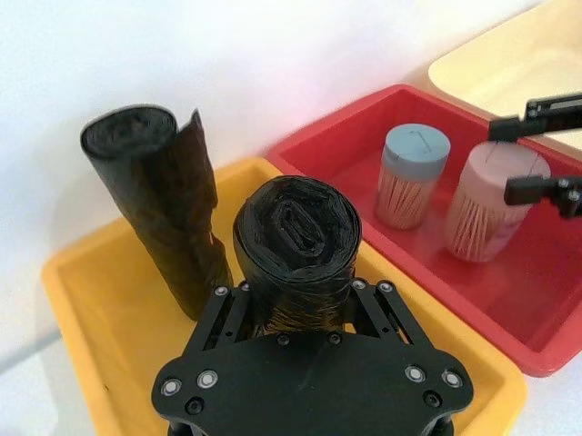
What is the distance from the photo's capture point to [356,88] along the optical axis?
34.9 cm

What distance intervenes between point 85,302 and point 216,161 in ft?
0.456

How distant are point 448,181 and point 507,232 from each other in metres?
0.116

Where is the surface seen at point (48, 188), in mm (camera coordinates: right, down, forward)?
(-146, -15, 213)

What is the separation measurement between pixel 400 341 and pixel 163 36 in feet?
0.692

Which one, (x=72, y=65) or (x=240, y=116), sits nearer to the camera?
(x=72, y=65)

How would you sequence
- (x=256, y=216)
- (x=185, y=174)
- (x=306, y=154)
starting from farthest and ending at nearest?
(x=306, y=154) > (x=185, y=174) > (x=256, y=216)

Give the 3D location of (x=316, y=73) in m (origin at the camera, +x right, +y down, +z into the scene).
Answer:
(0.021, -0.122, 0.311)

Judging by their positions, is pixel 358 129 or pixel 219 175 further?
pixel 358 129

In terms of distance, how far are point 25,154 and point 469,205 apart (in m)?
0.276

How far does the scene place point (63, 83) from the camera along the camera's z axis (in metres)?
0.193

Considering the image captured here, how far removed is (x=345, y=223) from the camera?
129 mm

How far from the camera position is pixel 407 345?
11.3cm

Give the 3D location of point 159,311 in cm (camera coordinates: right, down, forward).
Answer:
(-10.3, 7.7, 27.8)

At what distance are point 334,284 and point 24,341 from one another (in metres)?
0.254

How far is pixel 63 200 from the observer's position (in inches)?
8.74

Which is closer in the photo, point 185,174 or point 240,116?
point 185,174

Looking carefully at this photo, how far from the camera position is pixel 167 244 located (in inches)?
7.79

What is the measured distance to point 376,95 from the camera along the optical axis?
357 millimetres

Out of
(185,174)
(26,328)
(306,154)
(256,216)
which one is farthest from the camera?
(306,154)

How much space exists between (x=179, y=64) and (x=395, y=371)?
0.216 meters

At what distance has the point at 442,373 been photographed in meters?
0.103

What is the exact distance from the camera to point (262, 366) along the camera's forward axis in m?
0.108
